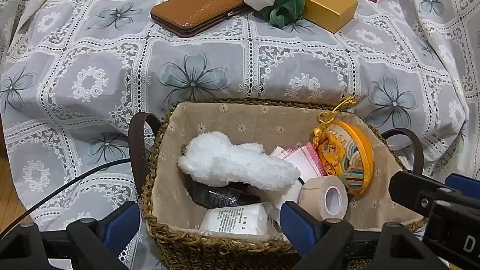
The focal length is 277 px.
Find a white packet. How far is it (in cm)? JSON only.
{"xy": [239, 221], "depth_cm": 22.9}
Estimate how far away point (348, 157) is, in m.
0.24
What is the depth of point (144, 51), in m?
0.30
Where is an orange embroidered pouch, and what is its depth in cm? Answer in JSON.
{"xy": [349, 156], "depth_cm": 23.9}
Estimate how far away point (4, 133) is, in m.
0.30
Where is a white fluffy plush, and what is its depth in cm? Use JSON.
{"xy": [231, 161], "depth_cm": 24.0}
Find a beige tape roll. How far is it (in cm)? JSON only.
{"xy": [326, 197], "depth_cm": 24.8}
